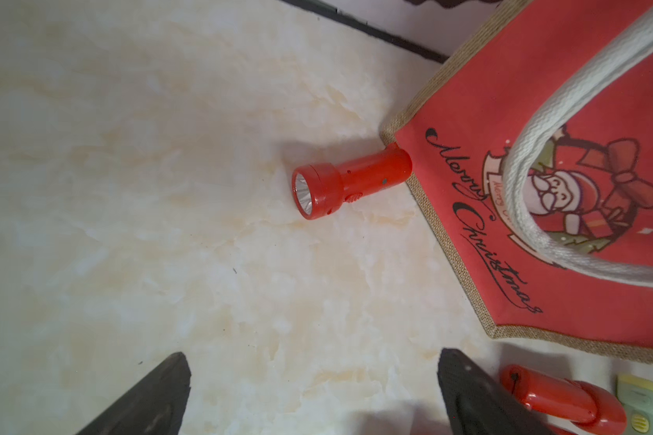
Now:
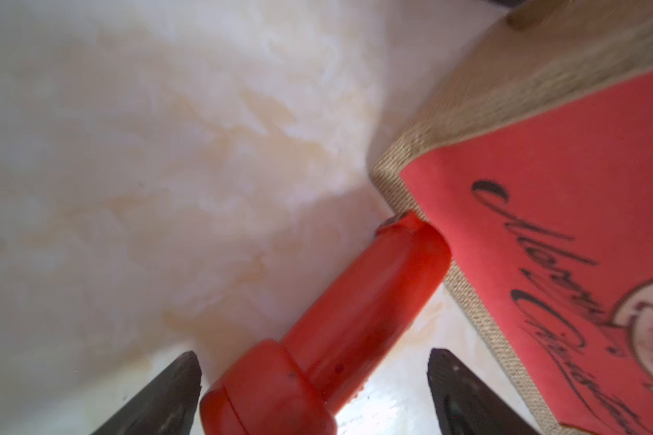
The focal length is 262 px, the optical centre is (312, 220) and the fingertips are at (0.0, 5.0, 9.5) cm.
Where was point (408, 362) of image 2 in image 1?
[389, 233]
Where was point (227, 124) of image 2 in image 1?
[318, 96]
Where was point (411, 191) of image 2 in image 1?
[399, 144]
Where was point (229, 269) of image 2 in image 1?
[309, 150]
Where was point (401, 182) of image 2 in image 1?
[394, 138]
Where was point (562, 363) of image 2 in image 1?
[484, 256]
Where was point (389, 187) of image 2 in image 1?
[388, 140]
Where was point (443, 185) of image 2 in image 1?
[414, 139]
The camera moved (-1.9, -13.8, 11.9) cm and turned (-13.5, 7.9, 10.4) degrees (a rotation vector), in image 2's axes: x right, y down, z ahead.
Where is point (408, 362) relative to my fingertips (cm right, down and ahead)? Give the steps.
Match in image 1: (389, 233)
Lens distortion: small
Without the rotation = (389, 233) rotated by (13.5, -7.9, -10.4) degrees = (348, 161)
Disparity in y = 161 - 362 = -201 px
Pixels from centre = 161 - 220 = -59 px
Depth = (focal length · move down - pixels from centre · move ahead) / disparity = (262 · (-13.8) - (-59) · 11.9) / (-201) = (-3615.6 - (-702.1)) / (-201) = -2913.5 / (-201) = 14.5 cm
Right of the camera ≈ 5.3 cm
Down from the camera ≈ 7.4 cm
From the fingertips = (right, down, depth) - fingertips = (5.3, 7.4, 14.5) - (0.0, 5.0, 9.5) = (5.3, 2.4, 5.0) cm
Between the fingers? no
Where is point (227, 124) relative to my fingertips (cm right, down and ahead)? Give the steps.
Match in image 1: (318, 96)
Lens distortion: small, but non-square pixels can throw off triangulation
Depth ≈ 11.4 cm
Right of the camera ≈ -3.7 cm
Down from the camera ≈ -3.9 cm
From the fingertips = (right, down, depth) - fingertips = (-3.7, -3.9, 11.4) - (0.0, 5.0, 9.5) = (-3.7, -8.9, 1.9) cm
Between the fingers? no
